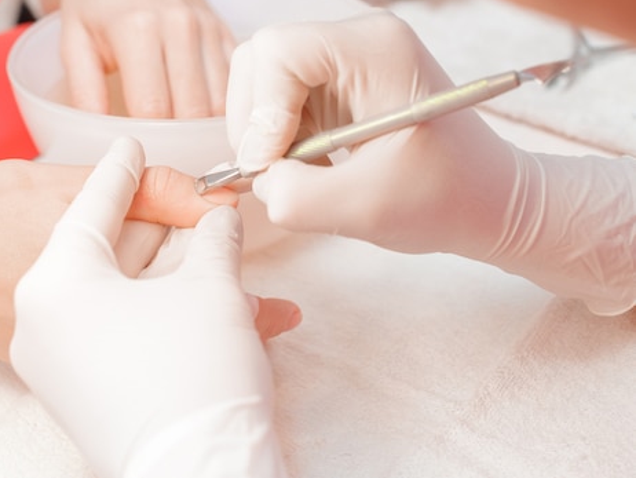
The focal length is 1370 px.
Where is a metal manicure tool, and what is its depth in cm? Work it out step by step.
Location: (401, 119)
Endpoints: (194, 185), (577, 61)
Apparent size = sqrt((577 - 194)**2 + (185 - 61)**2) = 403 px
True size ~ 12.7 cm
Depth = focal length * true size / apparent size = 1370 * 12.7 / 403 = 43.2 cm
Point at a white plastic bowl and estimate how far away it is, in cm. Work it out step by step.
Location: (161, 134)
Endpoints: (32, 134), (365, 7)
Apparent size = sqrt((365 - 32)**2 + (134 - 7)**2) = 356 px
True size ~ 13.6 cm
Depth = focal length * true size / apparent size = 1370 * 13.6 / 356 = 52.3 cm
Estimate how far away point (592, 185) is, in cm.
49.0
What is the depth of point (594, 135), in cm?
59.6
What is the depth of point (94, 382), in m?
0.406
